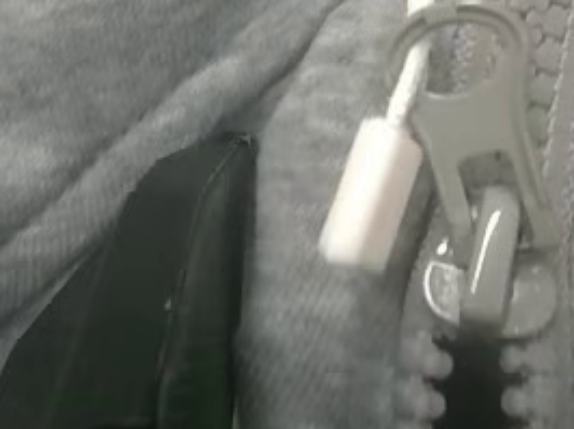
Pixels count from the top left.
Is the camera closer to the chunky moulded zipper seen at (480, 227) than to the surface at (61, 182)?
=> Yes.
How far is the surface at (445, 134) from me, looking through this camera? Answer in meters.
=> 0.083 meters.
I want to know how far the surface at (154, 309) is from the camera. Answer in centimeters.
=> 7.1 centimeters.
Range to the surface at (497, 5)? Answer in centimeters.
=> 8.7 centimeters.
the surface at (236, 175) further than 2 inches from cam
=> Yes.
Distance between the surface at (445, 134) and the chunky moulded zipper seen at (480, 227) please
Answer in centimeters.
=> 1.0 centimeters.
